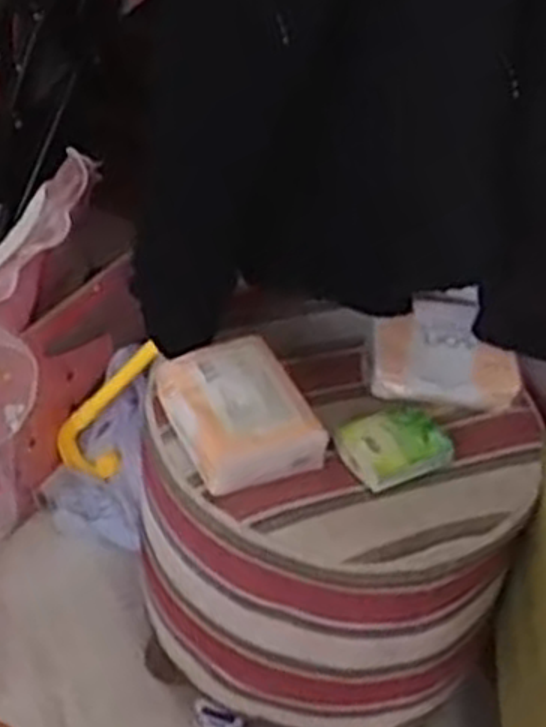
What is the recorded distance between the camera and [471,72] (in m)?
0.698

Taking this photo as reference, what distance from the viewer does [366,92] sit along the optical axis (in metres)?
0.722

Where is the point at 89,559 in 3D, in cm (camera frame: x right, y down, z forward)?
(-17.1, 17.9, 103.1)

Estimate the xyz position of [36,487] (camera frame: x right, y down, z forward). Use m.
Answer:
(-0.231, 0.119, 1.074)

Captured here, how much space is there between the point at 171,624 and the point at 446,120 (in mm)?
444

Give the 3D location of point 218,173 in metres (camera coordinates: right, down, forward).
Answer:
(-0.040, -0.139, 0.779)

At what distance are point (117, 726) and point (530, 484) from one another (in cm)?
40.3

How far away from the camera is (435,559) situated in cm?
77.7

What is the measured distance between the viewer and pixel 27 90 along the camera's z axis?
1042mm

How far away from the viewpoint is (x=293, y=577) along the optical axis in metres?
0.764

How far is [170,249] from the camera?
0.825 metres

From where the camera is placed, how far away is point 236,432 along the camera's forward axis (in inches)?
30.13

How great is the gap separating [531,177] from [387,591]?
295mm

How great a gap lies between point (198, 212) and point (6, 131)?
332 millimetres

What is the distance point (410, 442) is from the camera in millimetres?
794

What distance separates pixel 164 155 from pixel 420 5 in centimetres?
22.8

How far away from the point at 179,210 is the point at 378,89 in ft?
0.602

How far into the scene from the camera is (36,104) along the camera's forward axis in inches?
41.87
